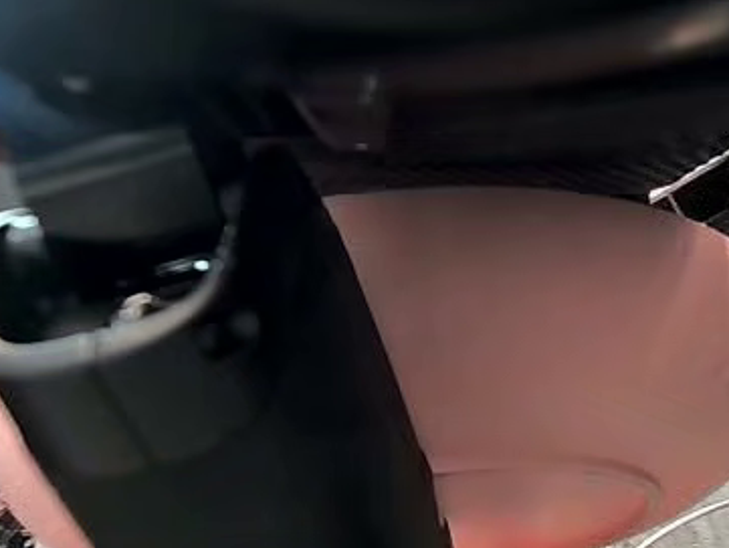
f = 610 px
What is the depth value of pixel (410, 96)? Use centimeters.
Depth: 5.5 centimeters.

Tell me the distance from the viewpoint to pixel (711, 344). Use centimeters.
It's roughly 8.4 centimeters from the lens.

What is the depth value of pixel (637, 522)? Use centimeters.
9.4 centimeters or so.

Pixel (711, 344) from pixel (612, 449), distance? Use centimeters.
I'd say 2.2 centimeters.

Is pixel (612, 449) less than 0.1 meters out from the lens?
yes

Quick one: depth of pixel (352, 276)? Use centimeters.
About 6.3 centimeters from the camera.

